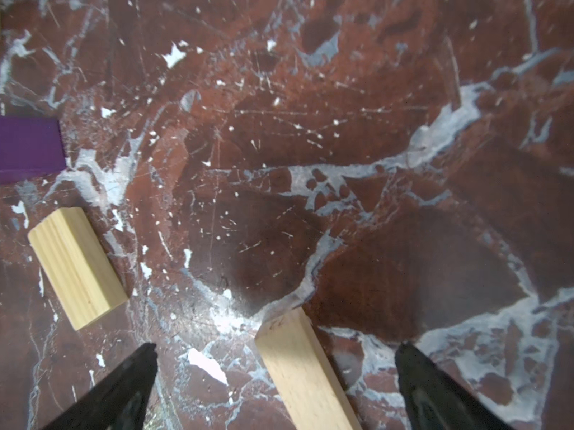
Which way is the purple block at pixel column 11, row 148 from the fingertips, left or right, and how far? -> Close to 144 mm to the left.
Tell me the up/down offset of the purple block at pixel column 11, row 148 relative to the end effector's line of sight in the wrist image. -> Offset is 59 mm up.
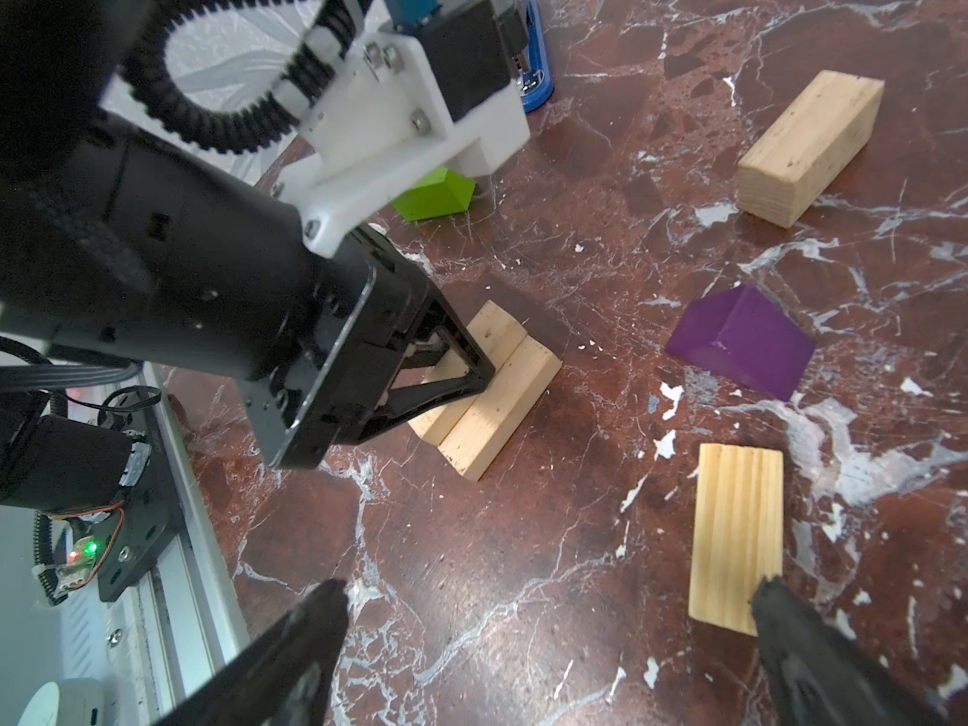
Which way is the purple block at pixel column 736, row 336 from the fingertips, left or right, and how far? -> Close to 80 mm to the right.
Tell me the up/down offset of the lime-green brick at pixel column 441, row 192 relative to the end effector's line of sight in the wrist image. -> Offset is 58 mm up.
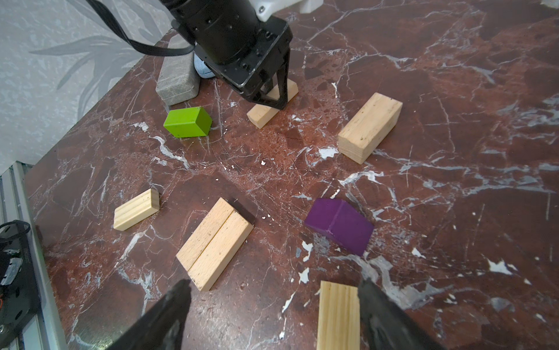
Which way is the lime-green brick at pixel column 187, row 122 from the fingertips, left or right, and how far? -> Close to 118 mm to the left.
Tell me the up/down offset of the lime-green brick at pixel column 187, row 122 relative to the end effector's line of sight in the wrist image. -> Offset is 26 mm up.
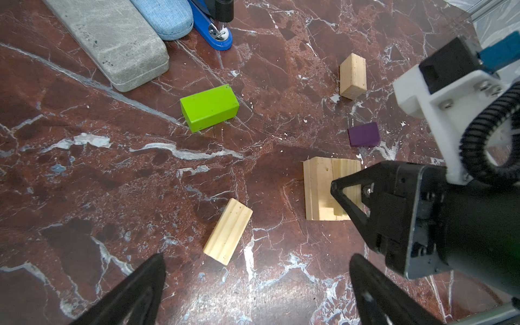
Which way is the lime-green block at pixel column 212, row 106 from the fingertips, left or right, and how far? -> Close to 51 mm to the left.
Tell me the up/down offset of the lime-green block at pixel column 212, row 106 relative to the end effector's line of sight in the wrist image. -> Offset is 47 mm up.
